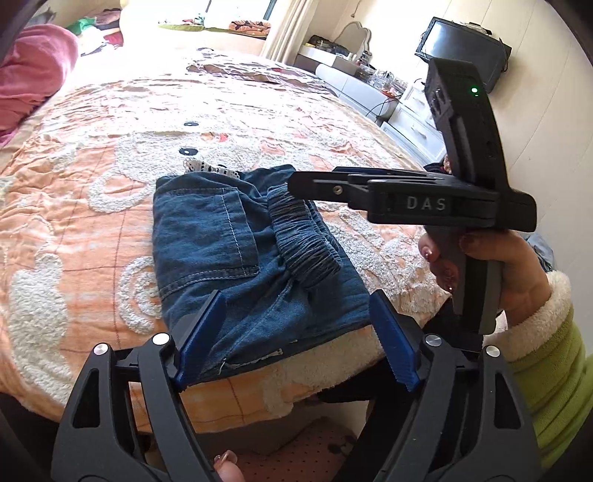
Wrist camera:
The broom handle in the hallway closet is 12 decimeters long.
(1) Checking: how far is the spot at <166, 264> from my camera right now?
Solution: approximately 14.4 cm
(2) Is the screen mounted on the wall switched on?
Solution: No, it's off.
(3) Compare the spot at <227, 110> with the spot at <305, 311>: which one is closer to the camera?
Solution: the spot at <305, 311>
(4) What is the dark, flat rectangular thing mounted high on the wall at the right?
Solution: A television.
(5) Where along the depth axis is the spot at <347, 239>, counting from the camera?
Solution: approximately 29.3 cm
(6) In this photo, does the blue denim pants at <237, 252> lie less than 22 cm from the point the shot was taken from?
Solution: yes
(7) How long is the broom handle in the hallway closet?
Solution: The broom handle is 12 decimeters long.
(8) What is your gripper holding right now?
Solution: Your gripper isn't holding anything.
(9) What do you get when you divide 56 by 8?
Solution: Dividing 56 by 8 gives 7.
